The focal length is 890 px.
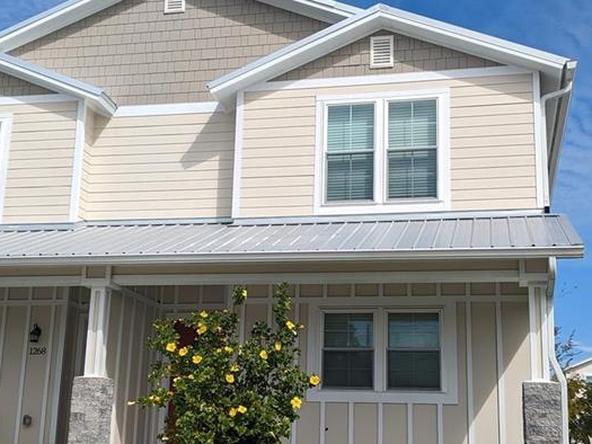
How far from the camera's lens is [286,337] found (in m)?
9.50

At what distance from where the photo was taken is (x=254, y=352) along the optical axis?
9.28 meters

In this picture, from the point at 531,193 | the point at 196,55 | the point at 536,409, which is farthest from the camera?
the point at 196,55

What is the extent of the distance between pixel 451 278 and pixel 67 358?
563 centimetres

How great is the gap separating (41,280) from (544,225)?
245 inches

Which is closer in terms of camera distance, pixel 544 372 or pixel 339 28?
pixel 544 372

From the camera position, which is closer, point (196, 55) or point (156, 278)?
point (156, 278)

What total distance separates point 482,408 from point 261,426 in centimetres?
309

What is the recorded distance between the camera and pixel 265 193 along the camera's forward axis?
12286 millimetres

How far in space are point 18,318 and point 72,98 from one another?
3.30 meters

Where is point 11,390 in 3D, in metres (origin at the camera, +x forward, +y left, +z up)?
(12.24, 3.94, -2.33)

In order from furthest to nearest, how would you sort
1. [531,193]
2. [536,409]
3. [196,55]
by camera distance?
1. [196,55]
2. [531,193]
3. [536,409]

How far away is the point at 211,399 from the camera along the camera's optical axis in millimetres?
9186

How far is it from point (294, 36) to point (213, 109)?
1.71 metres

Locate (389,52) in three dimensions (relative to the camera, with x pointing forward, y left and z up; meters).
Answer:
(12.36, -1.30, 2.35)

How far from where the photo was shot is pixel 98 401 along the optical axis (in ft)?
34.1

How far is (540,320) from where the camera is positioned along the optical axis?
981cm

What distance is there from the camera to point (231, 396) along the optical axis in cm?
920

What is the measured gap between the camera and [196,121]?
1325cm

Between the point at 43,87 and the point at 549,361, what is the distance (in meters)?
8.22

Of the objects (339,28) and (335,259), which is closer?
(335,259)

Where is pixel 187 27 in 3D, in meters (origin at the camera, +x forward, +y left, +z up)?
(13.88, 1.69, 3.04)

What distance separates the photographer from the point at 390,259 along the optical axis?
978 cm
